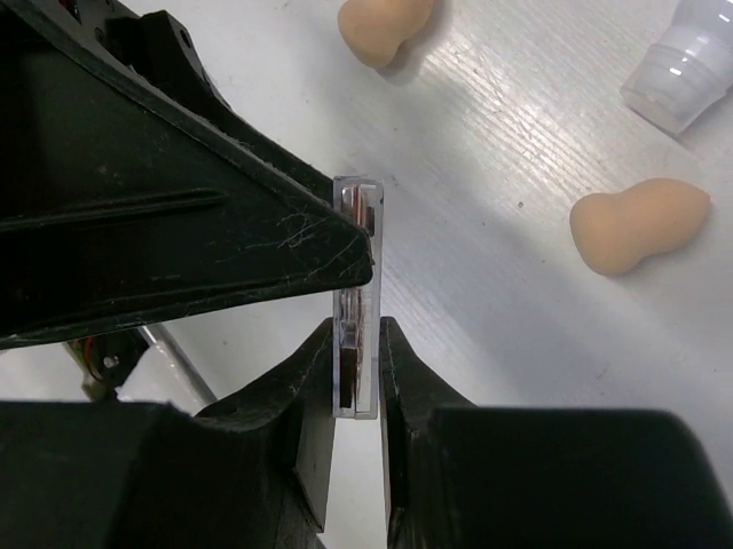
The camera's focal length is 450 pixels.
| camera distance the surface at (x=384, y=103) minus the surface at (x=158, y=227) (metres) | 0.176 |
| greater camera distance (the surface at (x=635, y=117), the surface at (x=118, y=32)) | surface at (x=635, y=117) |
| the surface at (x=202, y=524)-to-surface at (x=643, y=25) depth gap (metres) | 0.167 |
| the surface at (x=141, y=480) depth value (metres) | 0.031 |
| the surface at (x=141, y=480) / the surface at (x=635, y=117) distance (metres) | 0.247 |
